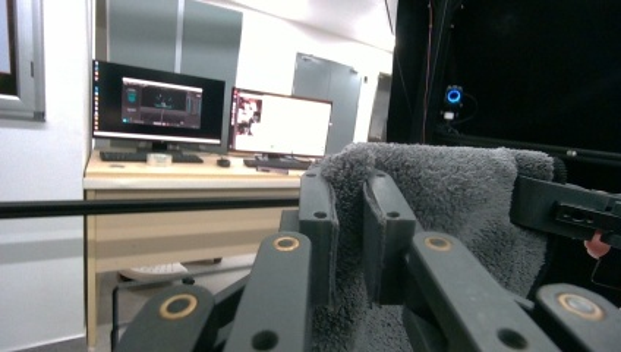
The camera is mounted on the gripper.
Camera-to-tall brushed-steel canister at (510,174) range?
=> not visible
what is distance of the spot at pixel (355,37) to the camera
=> 16.1 feet
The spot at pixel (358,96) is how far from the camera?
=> 16.9 feet
